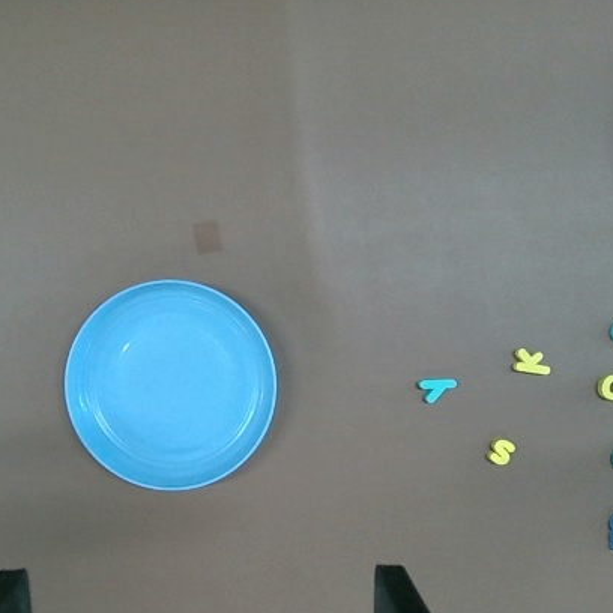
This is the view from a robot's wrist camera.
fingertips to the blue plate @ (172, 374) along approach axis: 0.402m
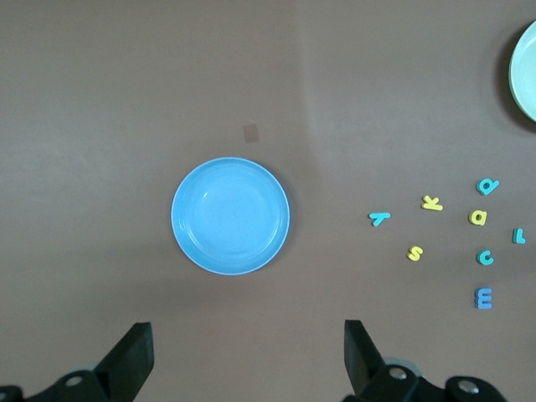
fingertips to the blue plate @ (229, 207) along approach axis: 0.400m
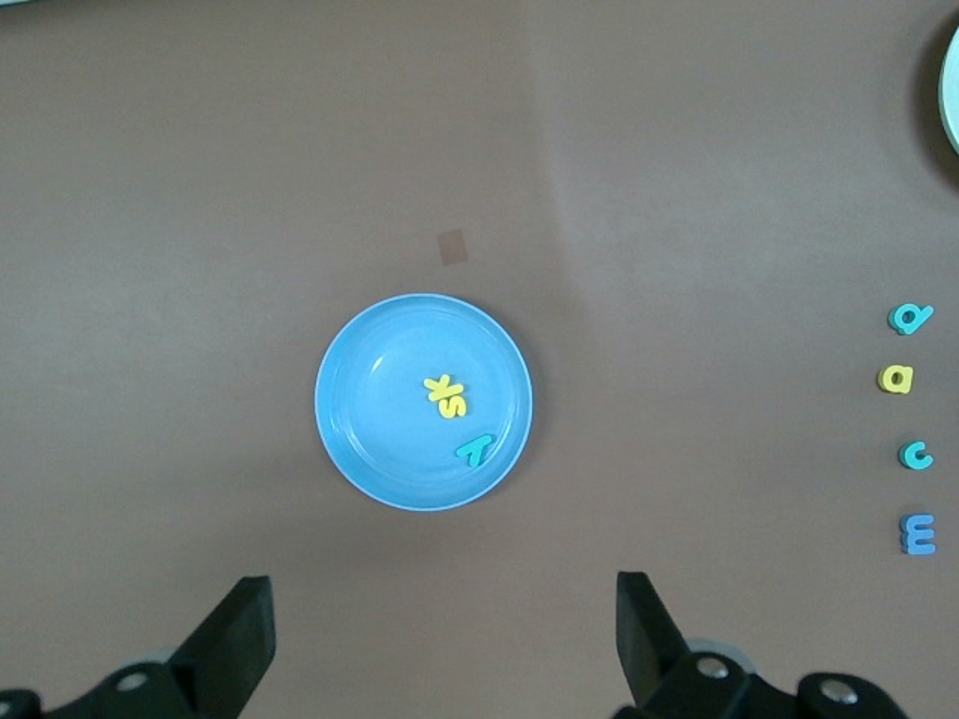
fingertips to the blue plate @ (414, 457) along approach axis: 0.379m
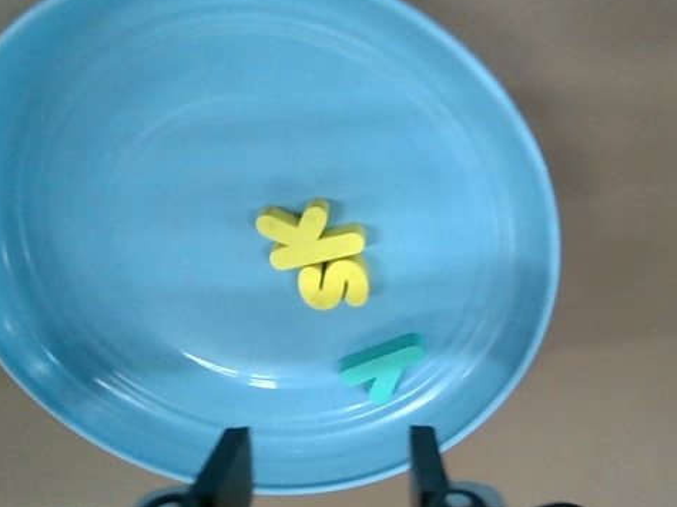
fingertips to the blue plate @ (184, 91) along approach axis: 0.014m
